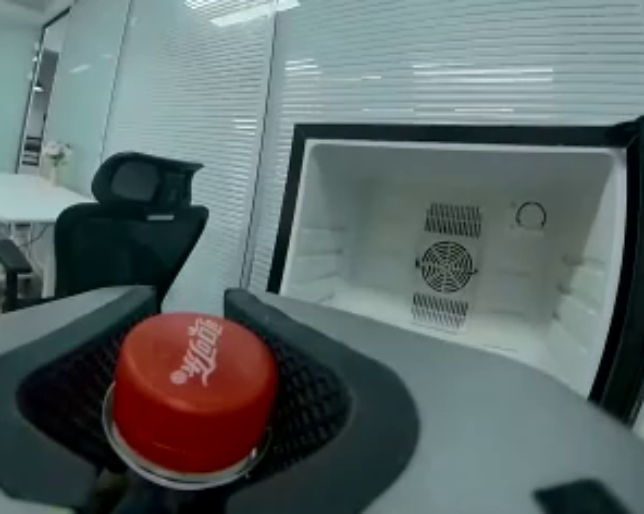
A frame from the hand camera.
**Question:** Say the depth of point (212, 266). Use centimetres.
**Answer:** 119.7 centimetres.

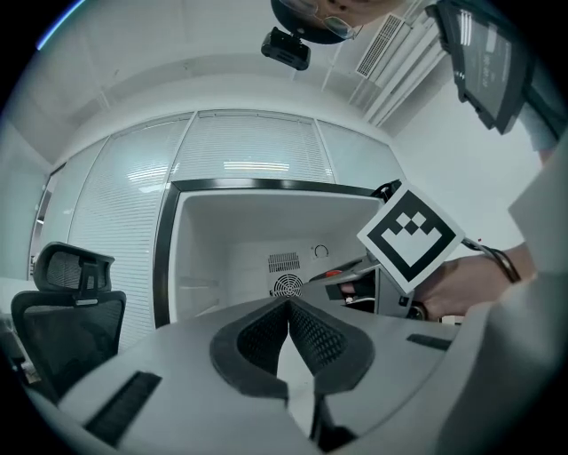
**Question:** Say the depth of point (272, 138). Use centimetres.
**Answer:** 90.9 centimetres.

